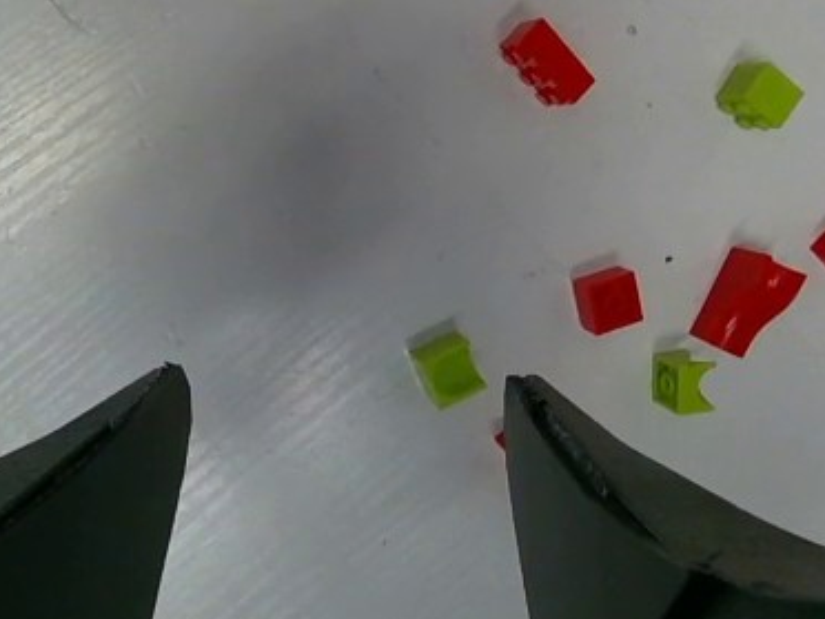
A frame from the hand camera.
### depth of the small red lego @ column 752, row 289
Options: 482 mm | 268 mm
268 mm

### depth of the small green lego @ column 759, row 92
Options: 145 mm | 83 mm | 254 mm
254 mm

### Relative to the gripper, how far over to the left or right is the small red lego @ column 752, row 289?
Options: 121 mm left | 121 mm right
121 mm right

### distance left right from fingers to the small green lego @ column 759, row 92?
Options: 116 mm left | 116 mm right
116 mm right

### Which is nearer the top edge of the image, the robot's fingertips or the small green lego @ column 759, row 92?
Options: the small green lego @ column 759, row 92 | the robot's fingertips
the small green lego @ column 759, row 92

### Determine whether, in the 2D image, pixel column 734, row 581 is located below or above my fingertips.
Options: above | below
below

